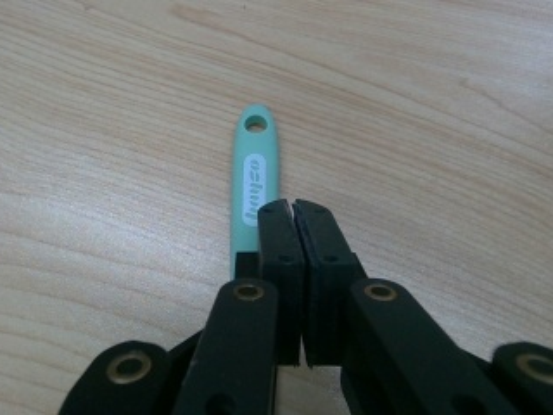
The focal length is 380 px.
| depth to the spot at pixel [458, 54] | 14.7 cm. |
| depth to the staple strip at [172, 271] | Not in frame. |
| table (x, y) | [453, 130] |
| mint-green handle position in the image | [254, 173] |
